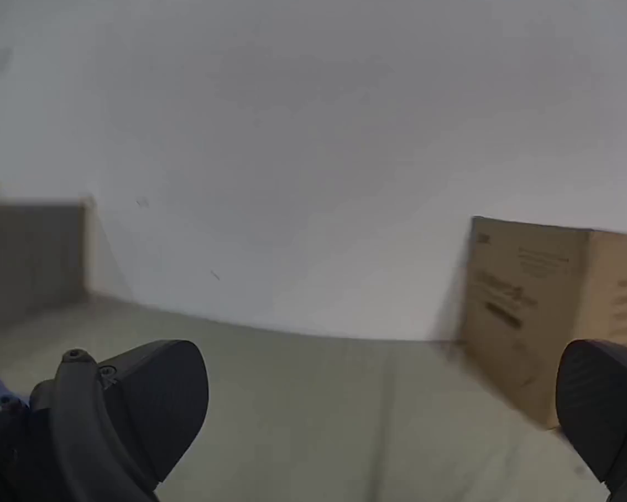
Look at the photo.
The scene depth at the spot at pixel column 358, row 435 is 60.1 centimetres.
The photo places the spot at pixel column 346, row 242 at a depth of 109.9 centimetres.
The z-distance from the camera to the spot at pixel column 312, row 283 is 112.6 centimetres.
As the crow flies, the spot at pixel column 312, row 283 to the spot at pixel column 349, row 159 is 45.4 centimetres.
